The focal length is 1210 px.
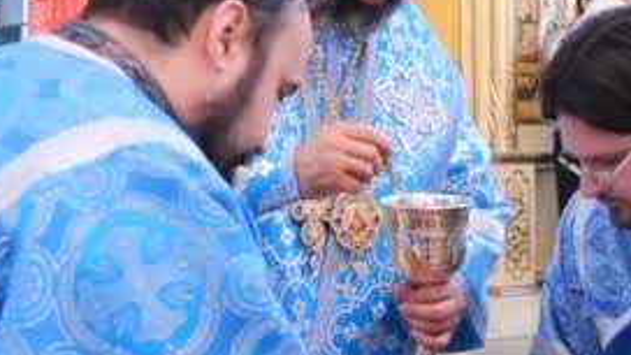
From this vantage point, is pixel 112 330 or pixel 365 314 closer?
pixel 112 330

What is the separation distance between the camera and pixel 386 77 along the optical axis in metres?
1.90

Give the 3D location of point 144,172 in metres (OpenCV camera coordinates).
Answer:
(-0.13, 0.00, 0.89)

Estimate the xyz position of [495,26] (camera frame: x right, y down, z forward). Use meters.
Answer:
(1.22, -1.03, 8.19)

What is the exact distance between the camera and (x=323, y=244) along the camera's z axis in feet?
5.91

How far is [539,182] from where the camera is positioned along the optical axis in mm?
8482

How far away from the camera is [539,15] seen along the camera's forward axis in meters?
8.44

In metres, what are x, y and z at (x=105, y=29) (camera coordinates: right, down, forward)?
(-0.18, -0.13, 1.06)

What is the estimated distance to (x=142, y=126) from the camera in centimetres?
92

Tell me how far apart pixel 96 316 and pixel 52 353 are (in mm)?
39

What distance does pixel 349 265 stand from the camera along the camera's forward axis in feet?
5.90

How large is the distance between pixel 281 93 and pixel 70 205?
1.05ft

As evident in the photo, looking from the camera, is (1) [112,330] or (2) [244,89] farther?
(2) [244,89]

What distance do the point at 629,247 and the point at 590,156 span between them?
0.71 ft

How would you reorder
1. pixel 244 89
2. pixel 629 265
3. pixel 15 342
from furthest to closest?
1. pixel 629 265
2. pixel 244 89
3. pixel 15 342

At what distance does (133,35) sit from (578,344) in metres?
0.97

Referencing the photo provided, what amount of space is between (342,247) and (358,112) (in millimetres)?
221

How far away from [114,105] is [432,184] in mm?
1016

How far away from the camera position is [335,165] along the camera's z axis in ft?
5.07

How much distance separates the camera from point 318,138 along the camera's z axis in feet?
5.18

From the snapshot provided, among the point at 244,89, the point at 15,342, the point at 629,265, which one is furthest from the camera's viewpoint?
the point at 629,265

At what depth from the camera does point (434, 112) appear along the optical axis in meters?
1.92
